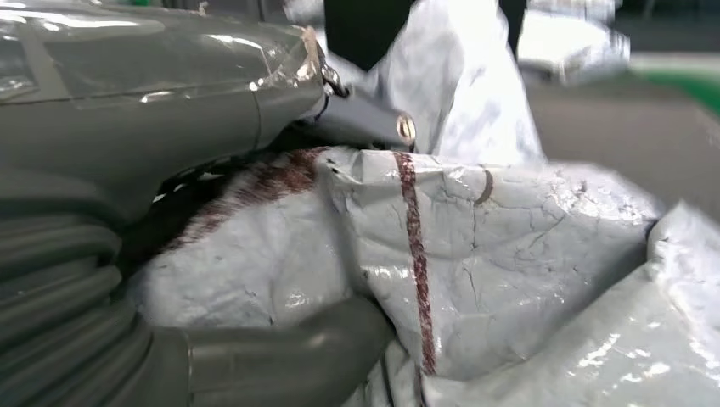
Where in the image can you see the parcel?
(509, 253)

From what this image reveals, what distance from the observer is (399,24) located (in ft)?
0.906
